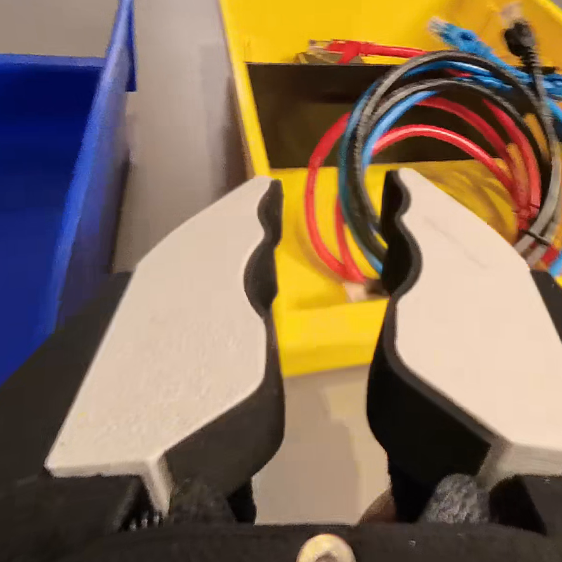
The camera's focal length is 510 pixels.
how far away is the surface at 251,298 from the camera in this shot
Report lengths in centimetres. 9.4 cm
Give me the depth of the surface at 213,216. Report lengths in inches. 4.3 in
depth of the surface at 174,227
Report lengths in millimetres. 297 mm
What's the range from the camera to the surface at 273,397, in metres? 0.079 m
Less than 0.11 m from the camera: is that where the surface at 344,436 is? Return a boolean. False
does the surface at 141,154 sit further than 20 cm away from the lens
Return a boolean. True
